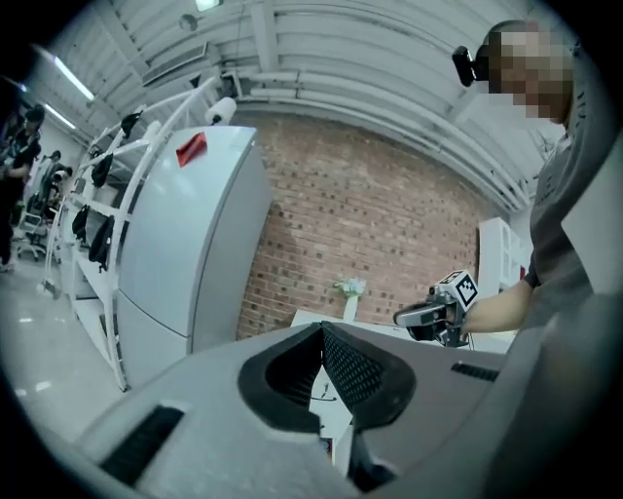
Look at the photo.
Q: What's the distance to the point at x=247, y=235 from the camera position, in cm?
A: The depth is 76.3 cm.
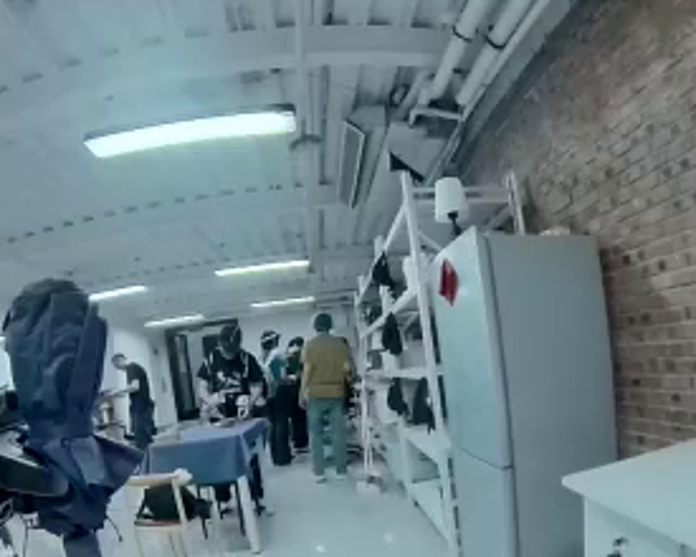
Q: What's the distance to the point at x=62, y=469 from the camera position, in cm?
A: The depth is 26.1 cm.
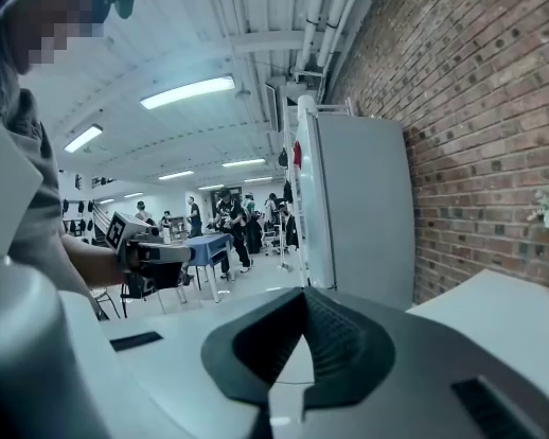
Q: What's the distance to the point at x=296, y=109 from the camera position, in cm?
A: The depth is 115.6 cm.
